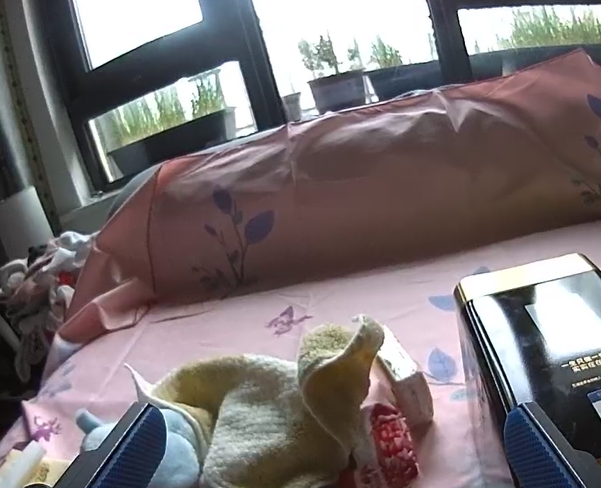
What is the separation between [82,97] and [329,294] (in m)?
1.235

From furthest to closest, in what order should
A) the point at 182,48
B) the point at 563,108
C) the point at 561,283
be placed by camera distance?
the point at 182,48
the point at 563,108
the point at 561,283

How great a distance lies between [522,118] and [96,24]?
52.97 inches

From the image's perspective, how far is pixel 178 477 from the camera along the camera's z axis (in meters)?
0.244

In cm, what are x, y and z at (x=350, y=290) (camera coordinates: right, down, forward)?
(6.1, 5.8, 52.6)

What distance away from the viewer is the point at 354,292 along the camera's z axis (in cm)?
51.9

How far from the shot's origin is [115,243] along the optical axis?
683 mm

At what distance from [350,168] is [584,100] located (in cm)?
36.8

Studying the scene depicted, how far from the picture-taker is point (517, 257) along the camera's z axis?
471 mm

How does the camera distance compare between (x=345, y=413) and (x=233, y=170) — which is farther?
(x=233, y=170)

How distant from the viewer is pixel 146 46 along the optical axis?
1212 millimetres

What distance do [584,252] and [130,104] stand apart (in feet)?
4.532

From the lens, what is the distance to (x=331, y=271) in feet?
1.939

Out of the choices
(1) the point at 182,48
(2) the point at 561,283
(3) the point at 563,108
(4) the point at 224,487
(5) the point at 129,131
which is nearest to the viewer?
(2) the point at 561,283

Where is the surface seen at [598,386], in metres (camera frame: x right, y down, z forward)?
(0.112, 0.052, 0.127)

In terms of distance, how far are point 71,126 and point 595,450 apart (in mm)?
1578

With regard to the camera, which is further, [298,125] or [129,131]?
[129,131]

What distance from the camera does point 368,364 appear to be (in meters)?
0.282

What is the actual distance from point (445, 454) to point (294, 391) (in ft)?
0.378

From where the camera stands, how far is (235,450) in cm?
26.3

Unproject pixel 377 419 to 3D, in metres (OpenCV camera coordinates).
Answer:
(0.050, 0.116, 0.264)

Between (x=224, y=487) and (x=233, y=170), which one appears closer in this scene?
(x=224, y=487)

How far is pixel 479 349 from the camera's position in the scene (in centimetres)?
18.3
